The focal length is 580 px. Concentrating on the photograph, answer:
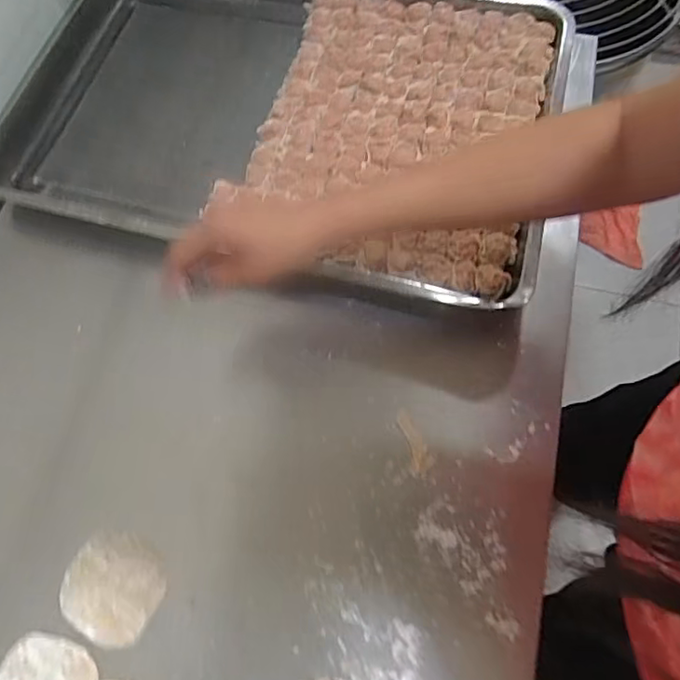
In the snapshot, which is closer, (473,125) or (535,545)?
(535,545)

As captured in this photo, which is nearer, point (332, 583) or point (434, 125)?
point (332, 583)

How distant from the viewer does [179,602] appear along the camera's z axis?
48.3 centimetres

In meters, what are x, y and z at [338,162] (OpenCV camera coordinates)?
(-0.002, -0.183, 0.576)

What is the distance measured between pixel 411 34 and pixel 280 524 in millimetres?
528

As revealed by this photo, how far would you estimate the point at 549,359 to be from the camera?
1.726ft

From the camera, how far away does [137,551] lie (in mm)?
503

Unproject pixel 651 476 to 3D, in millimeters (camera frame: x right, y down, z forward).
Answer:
(197, 84, 389)

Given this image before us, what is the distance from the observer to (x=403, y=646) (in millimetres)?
472

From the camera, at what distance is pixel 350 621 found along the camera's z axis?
0.477 m

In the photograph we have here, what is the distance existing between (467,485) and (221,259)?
0.276 meters

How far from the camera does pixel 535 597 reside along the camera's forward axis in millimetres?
479

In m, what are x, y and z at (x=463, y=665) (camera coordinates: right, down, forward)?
(0.091, 0.239, 0.468)

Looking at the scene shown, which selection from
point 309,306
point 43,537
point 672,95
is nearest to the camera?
point 672,95

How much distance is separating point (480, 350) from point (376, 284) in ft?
0.373

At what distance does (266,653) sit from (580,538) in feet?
1.007

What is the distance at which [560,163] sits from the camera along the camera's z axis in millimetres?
375

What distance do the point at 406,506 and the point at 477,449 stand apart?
7.7 cm

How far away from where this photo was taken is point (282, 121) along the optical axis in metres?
0.601

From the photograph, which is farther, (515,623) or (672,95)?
(515,623)

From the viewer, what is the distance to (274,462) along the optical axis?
0.529 metres

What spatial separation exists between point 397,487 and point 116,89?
54.9cm

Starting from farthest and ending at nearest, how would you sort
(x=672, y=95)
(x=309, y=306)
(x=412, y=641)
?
(x=309, y=306), (x=412, y=641), (x=672, y=95)
